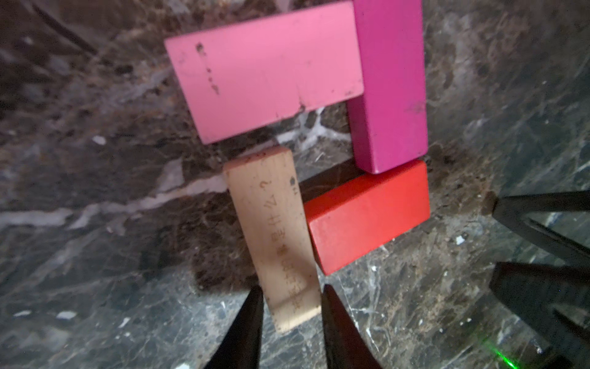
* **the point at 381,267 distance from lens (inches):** 4.9
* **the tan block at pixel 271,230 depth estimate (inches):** 3.2
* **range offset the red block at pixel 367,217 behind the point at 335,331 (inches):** 0.9
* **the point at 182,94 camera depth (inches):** 2.9
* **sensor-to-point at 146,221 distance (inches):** 3.2
